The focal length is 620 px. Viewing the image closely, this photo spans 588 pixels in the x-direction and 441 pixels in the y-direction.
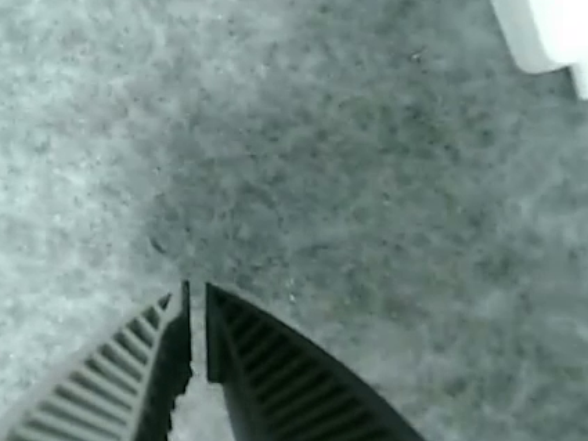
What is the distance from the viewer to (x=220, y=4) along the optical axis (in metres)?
0.126

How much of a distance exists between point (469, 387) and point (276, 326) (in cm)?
5.0

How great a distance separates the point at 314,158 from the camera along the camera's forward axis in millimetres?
129

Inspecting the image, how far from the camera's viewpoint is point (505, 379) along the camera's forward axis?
0.133m

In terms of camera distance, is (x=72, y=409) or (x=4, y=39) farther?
(x=4, y=39)

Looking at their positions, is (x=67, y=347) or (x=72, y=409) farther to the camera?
(x=67, y=347)

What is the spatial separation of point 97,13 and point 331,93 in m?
0.051

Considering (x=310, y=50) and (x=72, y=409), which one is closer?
(x=72, y=409)

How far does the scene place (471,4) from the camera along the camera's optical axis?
12.5 cm

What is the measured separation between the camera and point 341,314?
133mm

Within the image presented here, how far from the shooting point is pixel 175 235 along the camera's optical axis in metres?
0.132

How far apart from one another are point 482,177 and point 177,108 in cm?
6.4

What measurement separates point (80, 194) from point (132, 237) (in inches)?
0.56

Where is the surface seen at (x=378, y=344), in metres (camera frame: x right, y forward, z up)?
(0.018, 0.133, -0.026)

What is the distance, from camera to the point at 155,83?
0.421 ft

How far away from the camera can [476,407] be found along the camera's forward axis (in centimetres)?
13.4

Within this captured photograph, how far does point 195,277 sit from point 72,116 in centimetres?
4.3

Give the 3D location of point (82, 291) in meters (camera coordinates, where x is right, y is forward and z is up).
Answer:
(-0.046, 0.134, -0.015)

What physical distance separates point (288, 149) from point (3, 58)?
63 millimetres

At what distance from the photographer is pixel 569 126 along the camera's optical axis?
126 mm

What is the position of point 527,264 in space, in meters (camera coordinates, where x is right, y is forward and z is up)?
(0.047, 0.130, -0.009)
